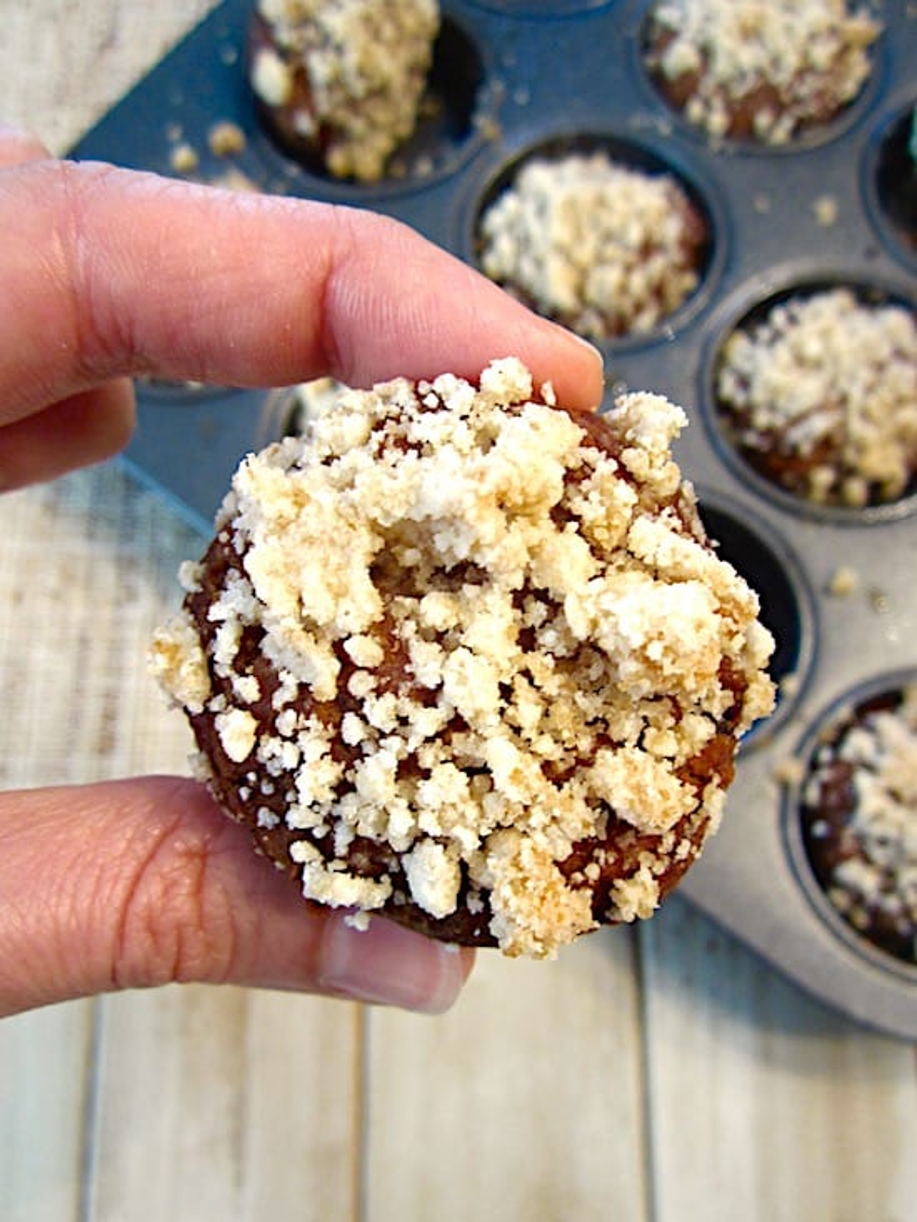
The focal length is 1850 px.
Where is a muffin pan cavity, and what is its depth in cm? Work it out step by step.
Pixel: (597, 235)
Edge pixels: (484, 195), (707, 275)
Span in pixels = √((707 - 484)² + (275 - 195)²) = 237 px
Real span ≈ 4.7 cm
Depth = focal length × real span / span in pixels = 1850 × 4.7 / 237 = 36.7 cm
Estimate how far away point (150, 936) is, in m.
0.26
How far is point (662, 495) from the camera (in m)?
0.23
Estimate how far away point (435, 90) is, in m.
0.40
